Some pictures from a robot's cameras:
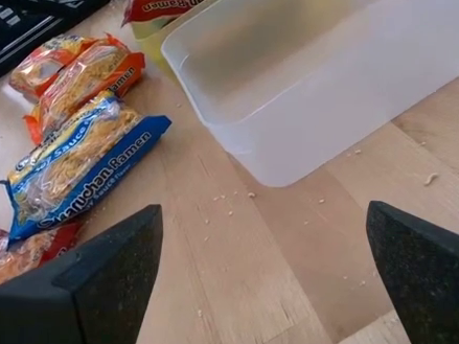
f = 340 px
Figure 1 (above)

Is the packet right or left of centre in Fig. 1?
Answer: left
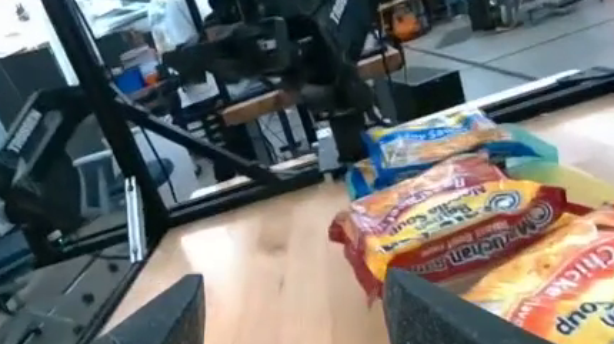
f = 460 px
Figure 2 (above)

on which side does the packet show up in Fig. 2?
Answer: right
